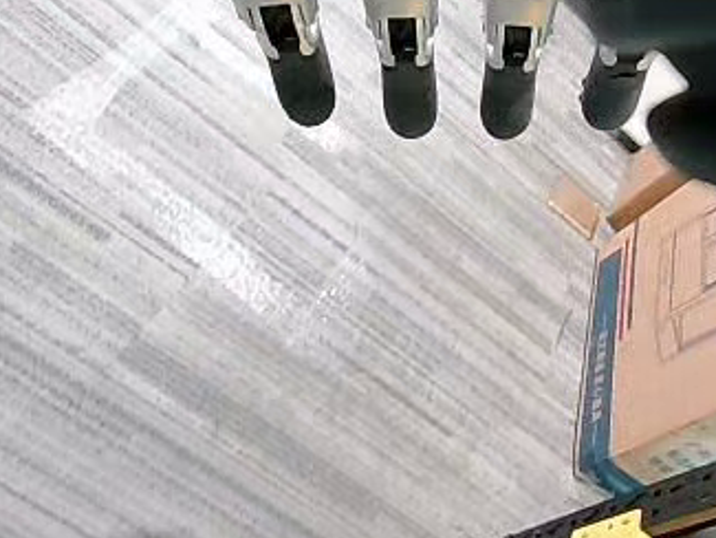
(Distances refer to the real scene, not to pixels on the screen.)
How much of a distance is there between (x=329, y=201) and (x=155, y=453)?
0.379 meters

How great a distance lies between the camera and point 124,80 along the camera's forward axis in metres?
0.832

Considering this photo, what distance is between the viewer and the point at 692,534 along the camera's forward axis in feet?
1.900

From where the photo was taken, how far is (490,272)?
97.8 cm

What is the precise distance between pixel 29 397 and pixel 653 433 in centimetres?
65.1

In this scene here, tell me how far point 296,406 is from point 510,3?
643 mm

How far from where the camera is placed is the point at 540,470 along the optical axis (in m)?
0.846

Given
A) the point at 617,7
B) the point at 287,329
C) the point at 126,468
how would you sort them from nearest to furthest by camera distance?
1. the point at 617,7
2. the point at 126,468
3. the point at 287,329

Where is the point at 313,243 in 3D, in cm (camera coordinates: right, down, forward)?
(-5.1, -3.0, 84.9)

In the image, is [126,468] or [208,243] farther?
[208,243]

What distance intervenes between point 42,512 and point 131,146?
387 mm

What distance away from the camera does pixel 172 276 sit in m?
0.739

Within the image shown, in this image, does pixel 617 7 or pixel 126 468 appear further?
pixel 126 468

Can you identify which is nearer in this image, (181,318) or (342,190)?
(181,318)

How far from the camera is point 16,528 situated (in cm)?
57.7

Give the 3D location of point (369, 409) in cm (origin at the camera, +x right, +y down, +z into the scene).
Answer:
(1.6, 16.1, 77.5)

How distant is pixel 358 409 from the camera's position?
0.769 meters

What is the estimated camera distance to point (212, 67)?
906mm

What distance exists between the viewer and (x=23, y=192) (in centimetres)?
71.1

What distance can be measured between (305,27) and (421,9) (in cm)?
2.5

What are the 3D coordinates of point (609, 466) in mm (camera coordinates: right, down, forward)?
(322, 255, 820)

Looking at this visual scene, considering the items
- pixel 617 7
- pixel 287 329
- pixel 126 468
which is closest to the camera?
pixel 617 7

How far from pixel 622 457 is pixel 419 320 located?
12.18 inches
